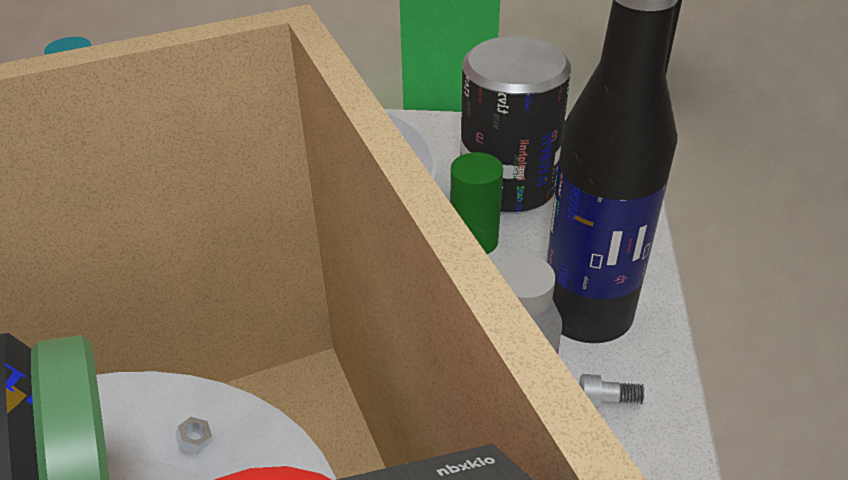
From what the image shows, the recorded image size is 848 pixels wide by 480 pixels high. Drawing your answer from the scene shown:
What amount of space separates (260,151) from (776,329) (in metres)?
1.323

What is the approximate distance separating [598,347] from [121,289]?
28.0 cm

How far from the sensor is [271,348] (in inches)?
18.39

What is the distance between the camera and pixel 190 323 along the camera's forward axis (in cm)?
43.0

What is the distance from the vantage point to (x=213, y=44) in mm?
336

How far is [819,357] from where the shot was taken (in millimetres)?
1412

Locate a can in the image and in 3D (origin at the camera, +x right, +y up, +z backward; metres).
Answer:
(516, 114), at (0.061, 0.083, -0.523)

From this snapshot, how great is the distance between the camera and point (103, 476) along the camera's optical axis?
0.187m

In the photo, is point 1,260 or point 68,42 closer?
point 1,260

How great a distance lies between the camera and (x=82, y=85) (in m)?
0.325

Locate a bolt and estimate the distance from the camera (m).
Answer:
[610, 390], 0.448 m

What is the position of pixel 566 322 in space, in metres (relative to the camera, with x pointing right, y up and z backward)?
(0.088, -0.051, -0.489)

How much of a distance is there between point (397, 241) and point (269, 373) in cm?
23.5

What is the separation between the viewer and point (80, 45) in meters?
0.534

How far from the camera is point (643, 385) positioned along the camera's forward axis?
1.475ft

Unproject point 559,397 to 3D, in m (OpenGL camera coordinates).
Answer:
(0.033, -0.039, -0.194)

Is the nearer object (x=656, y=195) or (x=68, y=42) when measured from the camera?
(x=656, y=195)

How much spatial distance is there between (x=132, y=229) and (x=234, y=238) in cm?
5.1
